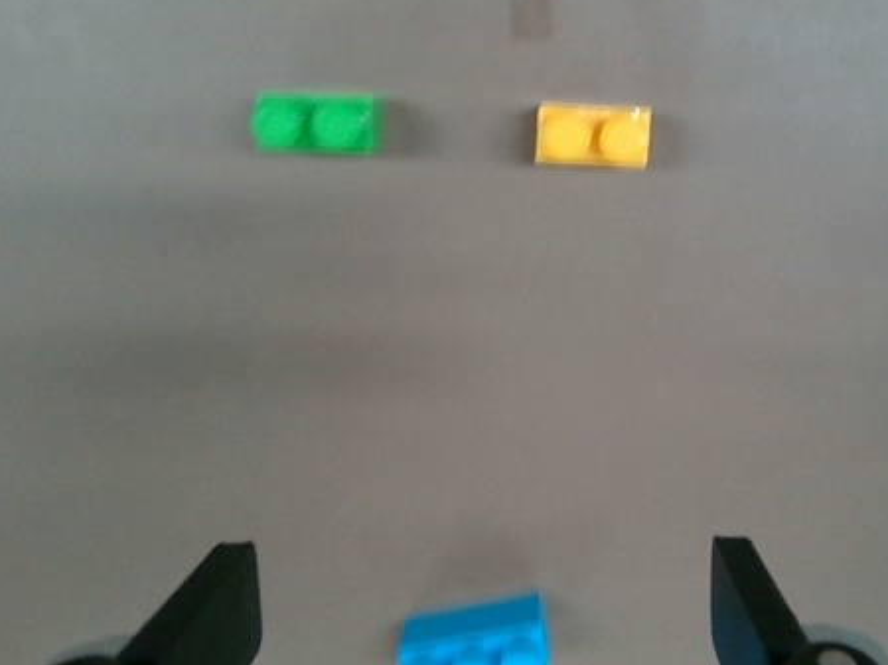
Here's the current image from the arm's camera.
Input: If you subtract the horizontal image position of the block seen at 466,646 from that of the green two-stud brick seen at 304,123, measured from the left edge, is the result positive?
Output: no
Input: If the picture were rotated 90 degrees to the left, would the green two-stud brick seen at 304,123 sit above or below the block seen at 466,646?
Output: below
